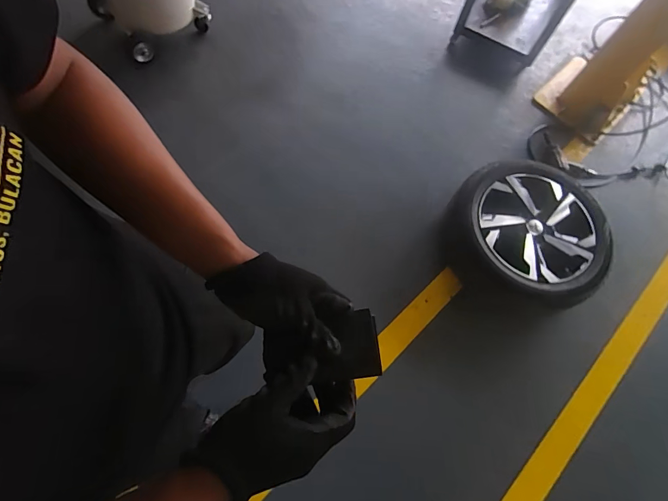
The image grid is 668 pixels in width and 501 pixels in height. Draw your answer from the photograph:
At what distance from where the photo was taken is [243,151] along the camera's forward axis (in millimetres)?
1798

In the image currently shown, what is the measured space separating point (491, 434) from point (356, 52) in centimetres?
192.0

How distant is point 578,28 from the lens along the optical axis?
2.20m

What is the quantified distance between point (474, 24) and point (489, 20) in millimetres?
118

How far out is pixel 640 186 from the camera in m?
1.83

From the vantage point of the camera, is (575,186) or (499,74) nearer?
(575,186)

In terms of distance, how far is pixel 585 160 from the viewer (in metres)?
1.89

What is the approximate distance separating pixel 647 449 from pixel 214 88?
228.2cm

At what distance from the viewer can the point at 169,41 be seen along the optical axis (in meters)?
1.89

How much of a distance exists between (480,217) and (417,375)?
647mm

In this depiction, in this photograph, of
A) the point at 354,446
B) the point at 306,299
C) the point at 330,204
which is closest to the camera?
the point at 306,299

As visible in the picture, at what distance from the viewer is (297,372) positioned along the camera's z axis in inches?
13.07

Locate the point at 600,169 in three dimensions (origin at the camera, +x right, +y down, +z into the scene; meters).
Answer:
(1.343, -0.408, 1.866)

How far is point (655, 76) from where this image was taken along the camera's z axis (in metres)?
2.08

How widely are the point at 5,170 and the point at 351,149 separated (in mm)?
1739

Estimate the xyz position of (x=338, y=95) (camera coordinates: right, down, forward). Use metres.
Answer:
(0.024, -0.813, 1.944)

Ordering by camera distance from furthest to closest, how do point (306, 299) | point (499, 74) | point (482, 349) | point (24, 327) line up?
point (499, 74) > point (482, 349) > point (306, 299) > point (24, 327)

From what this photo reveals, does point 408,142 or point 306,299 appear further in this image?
point 408,142

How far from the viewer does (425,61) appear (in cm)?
201.7

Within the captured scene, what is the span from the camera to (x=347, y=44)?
2.05m

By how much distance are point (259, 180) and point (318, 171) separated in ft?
0.94

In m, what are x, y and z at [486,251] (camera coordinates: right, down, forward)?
(0.576, 0.005, 1.397)

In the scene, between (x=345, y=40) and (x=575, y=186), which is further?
(x=345, y=40)
